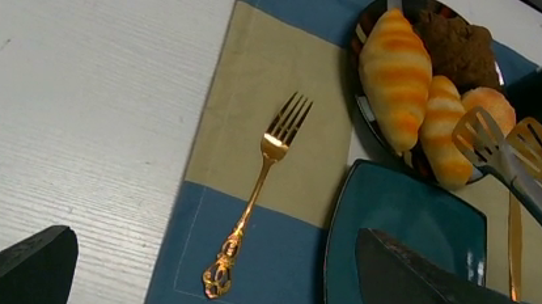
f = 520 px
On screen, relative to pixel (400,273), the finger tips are higher.
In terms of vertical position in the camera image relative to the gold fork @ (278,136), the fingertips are further down.
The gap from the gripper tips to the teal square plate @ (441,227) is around 421 millimetres.
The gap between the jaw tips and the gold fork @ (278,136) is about 342 millimetres.
